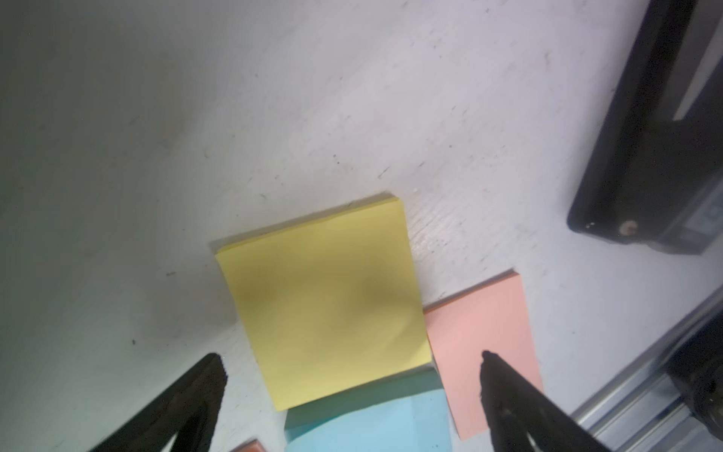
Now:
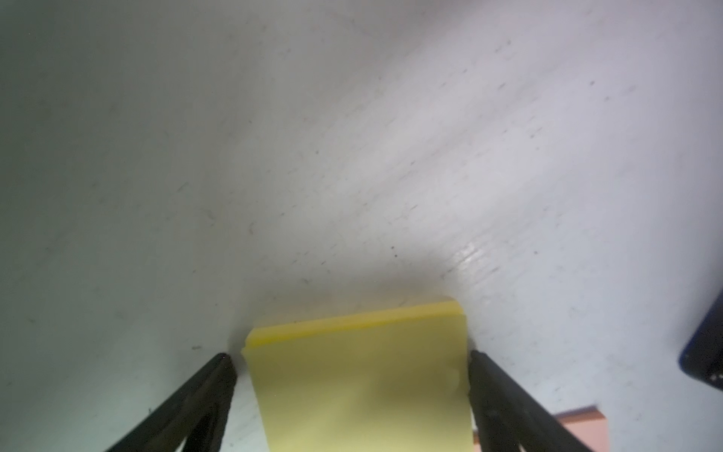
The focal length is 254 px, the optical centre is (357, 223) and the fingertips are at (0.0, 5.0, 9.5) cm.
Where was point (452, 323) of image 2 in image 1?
[393, 209]
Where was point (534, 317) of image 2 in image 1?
[457, 202]
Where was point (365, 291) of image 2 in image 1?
[317, 197]
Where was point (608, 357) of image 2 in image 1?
[516, 226]
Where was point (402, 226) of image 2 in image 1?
[340, 136]
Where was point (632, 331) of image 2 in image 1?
[530, 204]
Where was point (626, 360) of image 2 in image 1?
[530, 227]
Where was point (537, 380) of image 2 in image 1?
[466, 255]
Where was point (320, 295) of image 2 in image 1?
[277, 208]
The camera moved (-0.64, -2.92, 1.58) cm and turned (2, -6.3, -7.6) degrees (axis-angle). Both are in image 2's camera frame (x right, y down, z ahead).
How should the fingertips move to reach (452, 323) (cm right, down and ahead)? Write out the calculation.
In image 1: (393, 209)
Lens distortion: small
Without the rotation = (393, 209) rotated by (-2, 6.3, 7.6) degrees = (423, 225)
Parallax in y = 225 - 323 = -98 px
Pixels from centre = 225 - 223 = 2 px
Depth = (focal length × move down - pixels from centre × move ahead) / parallax = (254 × (-2.92) - 2 × 1.58) / (-98) = (-741.68 - 3.16) / (-98) = -744.84 / (-98) = 7.6 cm
Right of the camera ≈ 2.8 cm
Down from the camera ≈ 2.8 cm
Offset = (right, down, depth) - fingertips = (2.8, 2.8, 7.6) - (0.0, 5.0, 9.5) = (2.8, -2.2, -1.9) cm
Between the fingers? no
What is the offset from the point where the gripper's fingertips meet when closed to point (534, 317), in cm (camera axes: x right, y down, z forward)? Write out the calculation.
In image 1: (457, 202)
Lens distortion: small
Without the rotation = (457, 202) rotated by (-2, 6.3, 7.6) degrees = (492, 226)
Parallax in y = 226 - 317 = -91 px
Pixels from centre = 226 - 223 = 3 px
Depth = (focal length × move down - pixels from centre × move ahead) / parallax = (254 × (-2.92) - 3 × 1.58) / (-91) = (-741.68 - 4.74) / (-91) = -746.42 / (-91) = 8.2 cm
Right of the camera ≈ 5.8 cm
Down from the camera ≈ 2.9 cm
Offset = (right, down, depth) - fingertips = (5.8, 2.9, 8.2) - (0.0, 5.0, 9.5) = (5.8, -2.1, -1.3) cm
Between the fingers? no
